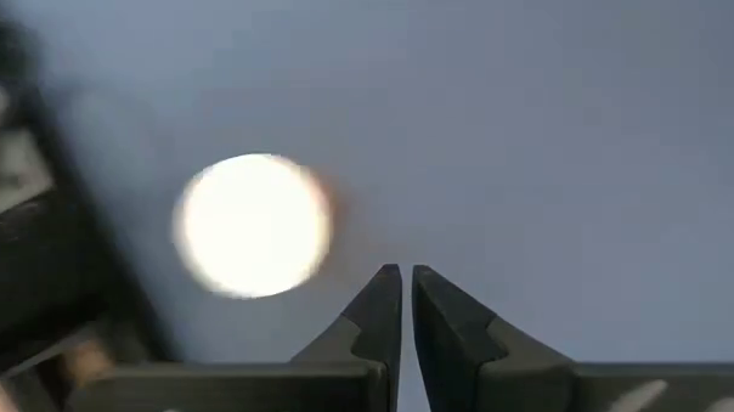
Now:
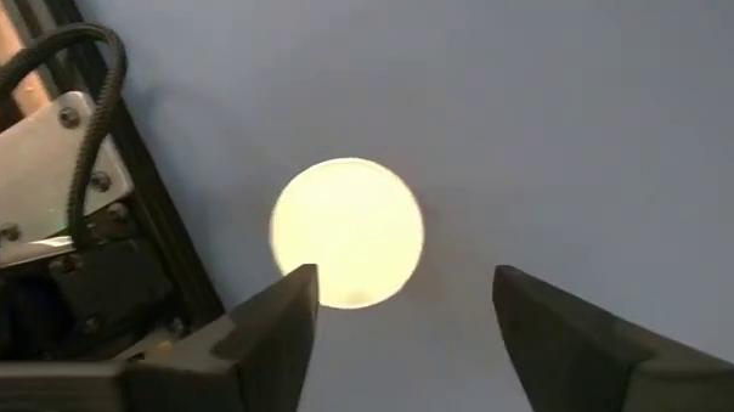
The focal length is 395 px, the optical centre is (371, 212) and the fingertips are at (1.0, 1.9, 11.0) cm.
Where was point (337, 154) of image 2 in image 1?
[250, 150]
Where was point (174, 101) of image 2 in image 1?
[92, 97]
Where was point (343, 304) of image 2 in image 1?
[245, 292]
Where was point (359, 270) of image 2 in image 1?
[258, 260]
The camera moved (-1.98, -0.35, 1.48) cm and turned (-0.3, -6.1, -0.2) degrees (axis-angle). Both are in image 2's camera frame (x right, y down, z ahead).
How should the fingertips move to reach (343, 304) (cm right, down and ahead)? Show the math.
Same point in image 1: (245, 292)
Lens distortion: small
Corrected for the turn = (245, 292) rotated by (0.3, 6.1, 0.2) degrees = (290, 287)
Parallax in x = 290 - 343 = -53 px
Pixels from centre = 290 - 371 = -81 px
Depth = (focal length * move right - pixels from centre * move ahead) / parallax = (395 * (-1.98) - (-81) * 1.48) / (-53) = (-782.1 - (-119.88)) / (-53) = -662.22 / (-53) = 12.5 cm
Right of the camera = (x - centre x) * depth / focal length = (343 - 371) * 12.5 / 395 = -0.9 cm
Down from the camera = (y - centre y) * depth / focal length = (304 - 212) * 12.5 / 395 = 2.9 cm
Offset = (right, down, depth) - fingertips = (-0.9, 2.9, 12.5) - (1.0, 1.9, 11.0) = (-1.9, 1.0, 1.5) cm
Between the fingers? maybe
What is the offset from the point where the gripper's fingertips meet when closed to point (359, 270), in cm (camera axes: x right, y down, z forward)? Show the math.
Same point in image 1: (258, 260)
Lens distortion: small
Corrected for the turn = (258, 260) rotated by (0.3, 6.1, 0.2) degrees = (302, 256)
Parallax in x = 302 - 359 = -57 px
Pixels from centre = 302 - 371 = -69 px
Depth = (focal length * move right - pixels from centre * move ahead) / parallax = (395 * (-1.98) - (-69) * 1.48) / (-57) = (-782.1 - (-102.12)) / (-57) = -679.98 / (-57) = 11.9 cm
Right of the camera = (x - centre x) * depth / focal length = (359 - 371) * 11.9 / 395 = -0.4 cm
Down from the camera = (y - centre y) * depth / focal length = (270 - 212) * 11.9 / 395 = 1.7 cm
Offset = (right, down, depth) - fingertips = (-0.4, 1.7, 11.9) - (1.0, 1.9, 11.0) = (-1.4, -0.2, 0.9) cm
Between the fingers? maybe
